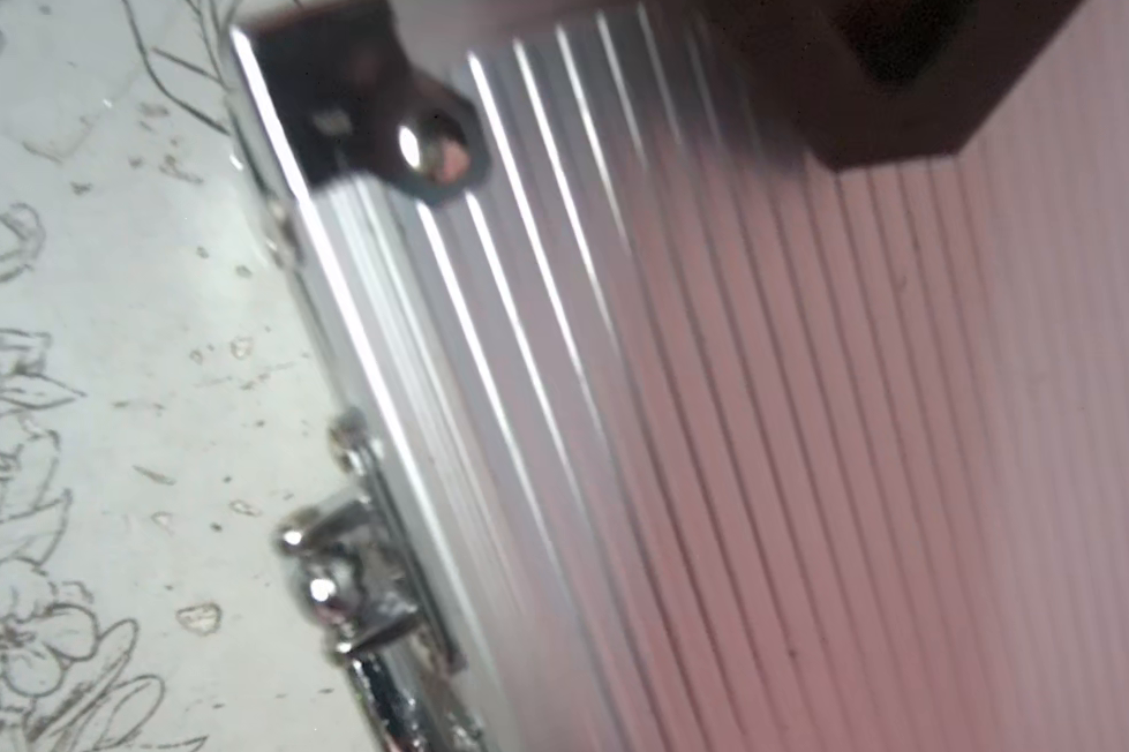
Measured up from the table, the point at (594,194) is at 6 cm.
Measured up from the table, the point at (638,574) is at 6 cm.
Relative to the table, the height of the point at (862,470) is 6 cm.
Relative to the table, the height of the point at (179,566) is 0 cm.
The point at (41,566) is 0 cm above the table.
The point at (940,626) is 6 cm above the table.
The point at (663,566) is 6 cm above the table.
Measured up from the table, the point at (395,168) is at 6 cm.
